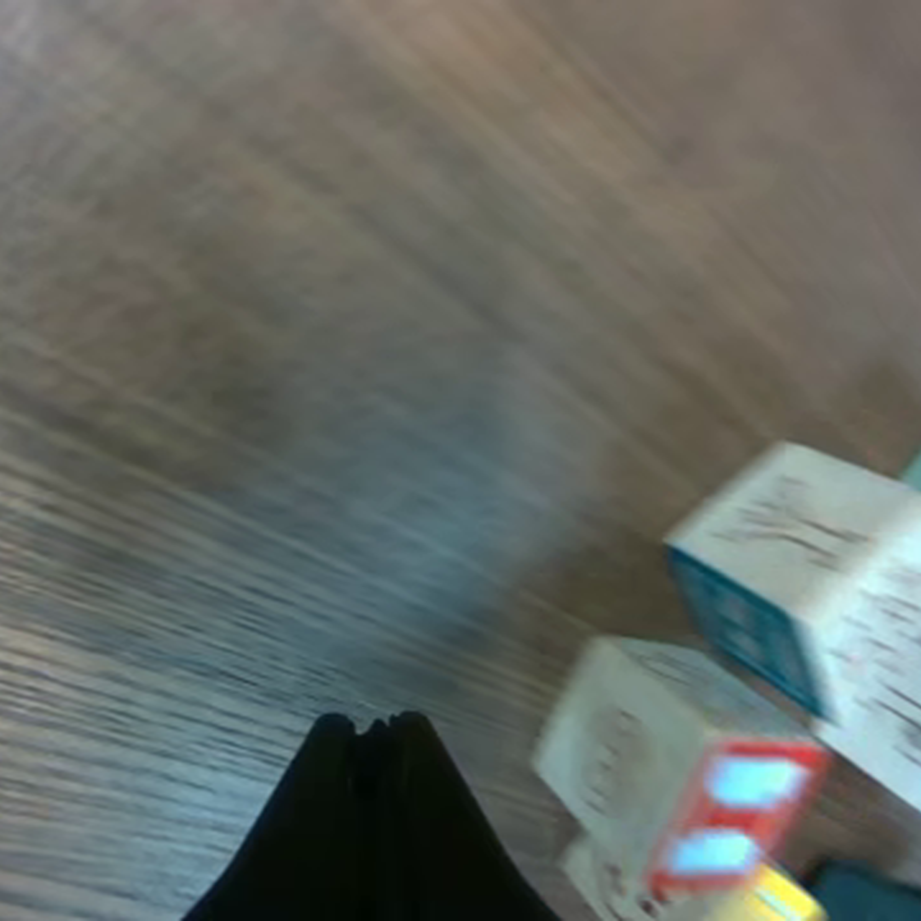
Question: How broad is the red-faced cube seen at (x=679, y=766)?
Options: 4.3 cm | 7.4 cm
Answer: 4.3 cm

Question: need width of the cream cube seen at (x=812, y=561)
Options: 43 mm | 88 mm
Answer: 43 mm

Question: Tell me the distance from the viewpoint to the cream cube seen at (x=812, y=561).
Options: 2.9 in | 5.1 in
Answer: 5.1 in

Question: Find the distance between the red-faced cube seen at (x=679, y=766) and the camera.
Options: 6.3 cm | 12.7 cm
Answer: 12.7 cm

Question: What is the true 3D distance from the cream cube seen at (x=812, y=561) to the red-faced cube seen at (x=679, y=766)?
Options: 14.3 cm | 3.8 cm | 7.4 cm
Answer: 3.8 cm

